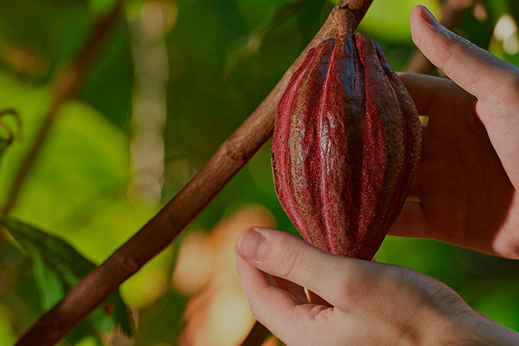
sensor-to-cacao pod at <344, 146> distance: 69 centimetres
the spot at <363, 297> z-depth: 71 centimetres
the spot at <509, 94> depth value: 84 centimetres
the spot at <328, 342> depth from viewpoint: 75 centimetres
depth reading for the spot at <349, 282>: 71 centimetres
